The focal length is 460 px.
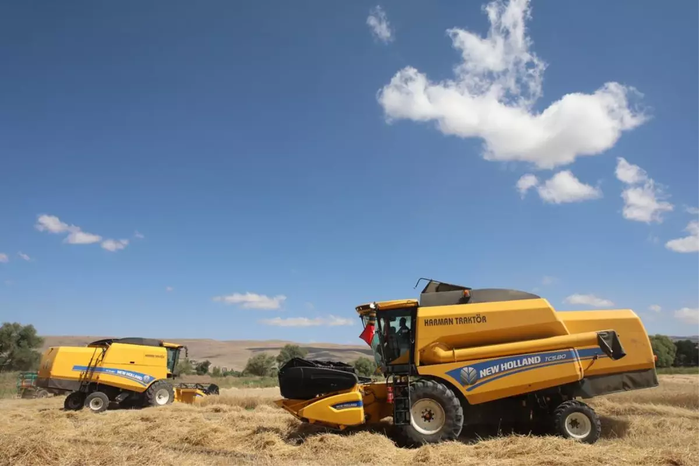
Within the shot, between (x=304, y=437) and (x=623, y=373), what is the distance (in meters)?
6.07

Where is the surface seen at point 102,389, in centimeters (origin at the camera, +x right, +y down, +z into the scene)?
(-852, 542, 1591)

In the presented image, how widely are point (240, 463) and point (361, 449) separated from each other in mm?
1965

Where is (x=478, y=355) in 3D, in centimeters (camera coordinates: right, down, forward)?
(241, 229, 861)

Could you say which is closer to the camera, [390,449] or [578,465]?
[578,465]

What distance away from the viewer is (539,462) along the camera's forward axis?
20.5 ft

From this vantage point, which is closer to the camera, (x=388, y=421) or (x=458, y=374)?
(x=458, y=374)

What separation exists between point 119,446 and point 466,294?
6.69m

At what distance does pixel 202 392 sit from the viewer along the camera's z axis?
56.9 feet

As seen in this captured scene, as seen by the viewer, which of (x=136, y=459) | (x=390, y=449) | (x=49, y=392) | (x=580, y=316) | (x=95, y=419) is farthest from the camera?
(x=49, y=392)

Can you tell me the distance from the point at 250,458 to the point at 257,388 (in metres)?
23.6

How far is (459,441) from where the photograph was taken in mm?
8195

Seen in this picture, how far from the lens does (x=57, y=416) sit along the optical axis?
12914 mm

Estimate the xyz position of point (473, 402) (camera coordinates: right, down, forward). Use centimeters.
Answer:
(229, 313, 853)

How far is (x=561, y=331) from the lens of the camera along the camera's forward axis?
28.6 ft

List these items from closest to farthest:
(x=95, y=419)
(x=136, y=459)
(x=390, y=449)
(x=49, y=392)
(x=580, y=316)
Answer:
(x=136, y=459)
(x=390, y=449)
(x=580, y=316)
(x=95, y=419)
(x=49, y=392)

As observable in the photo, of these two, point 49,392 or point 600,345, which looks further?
point 49,392

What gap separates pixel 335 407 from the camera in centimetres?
864

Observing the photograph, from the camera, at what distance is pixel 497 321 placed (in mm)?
8766

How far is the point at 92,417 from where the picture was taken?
12586mm

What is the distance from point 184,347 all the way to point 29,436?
1121 centimetres

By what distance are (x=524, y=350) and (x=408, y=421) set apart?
2497 mm

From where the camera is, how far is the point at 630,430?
887cm
